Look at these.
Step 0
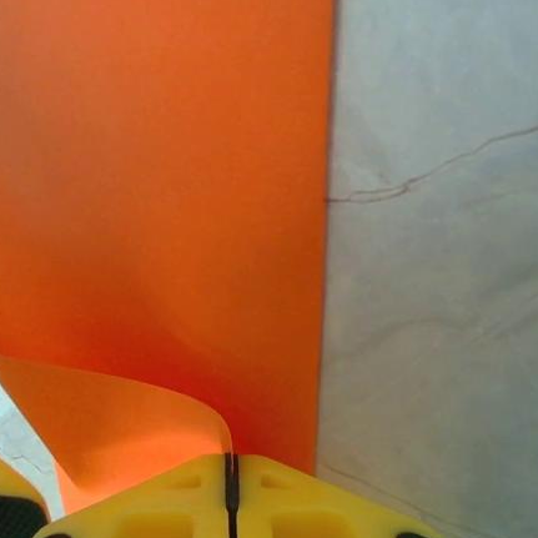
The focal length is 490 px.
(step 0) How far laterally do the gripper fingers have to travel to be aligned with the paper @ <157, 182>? 1.4 centimeters to the left.
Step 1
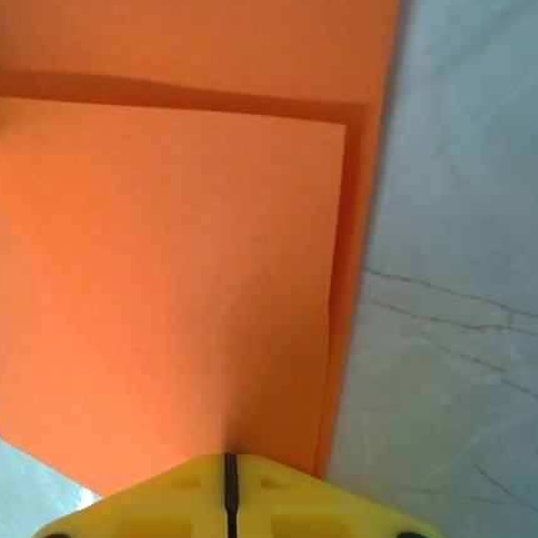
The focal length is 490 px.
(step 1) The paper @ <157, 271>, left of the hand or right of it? Left.
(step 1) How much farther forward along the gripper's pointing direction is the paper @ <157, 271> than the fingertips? 0.8 centimeters.
